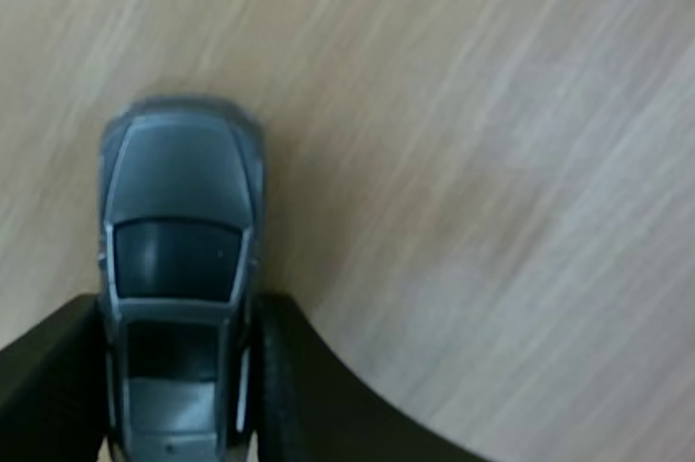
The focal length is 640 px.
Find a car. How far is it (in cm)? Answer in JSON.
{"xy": [177, 289], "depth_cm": 9.7}
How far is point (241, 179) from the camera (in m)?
0.10
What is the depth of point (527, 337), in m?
0.12
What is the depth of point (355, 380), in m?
0.08
